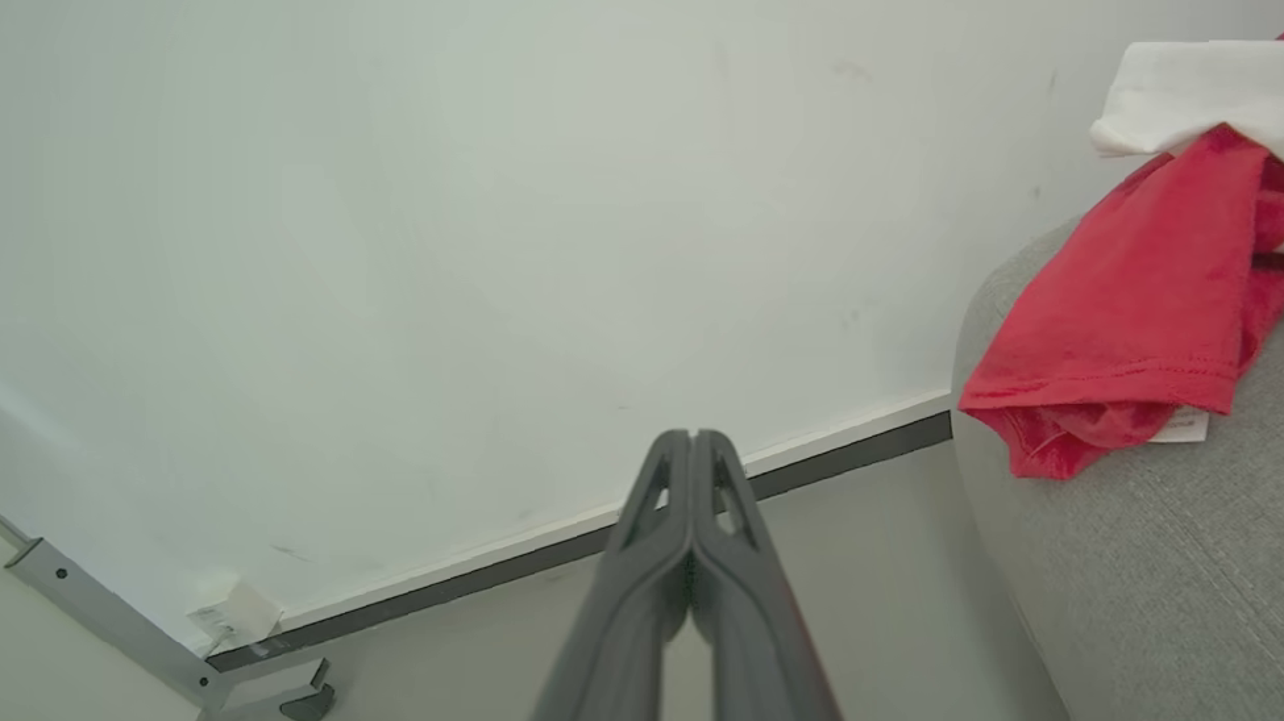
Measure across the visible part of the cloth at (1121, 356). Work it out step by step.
Real size ≈ 15.3 cm
Endpoints: (1039, 476), (1266, 149)
Apparent size = sqrt((1266 - 1039)^2 + (476 - 149)^2) = 398 px
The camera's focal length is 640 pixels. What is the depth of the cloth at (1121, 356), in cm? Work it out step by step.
Depth = focal length * real size / apparent size = 640 * 15.3 / 398 = 24.6 cm
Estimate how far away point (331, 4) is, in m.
0.523
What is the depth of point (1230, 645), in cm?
20.3
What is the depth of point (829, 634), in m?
0.636
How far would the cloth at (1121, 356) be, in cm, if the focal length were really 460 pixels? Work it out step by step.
Depth = focal length * real size / apparent size = 460 * 15.3 / 398 = 17.7 cm
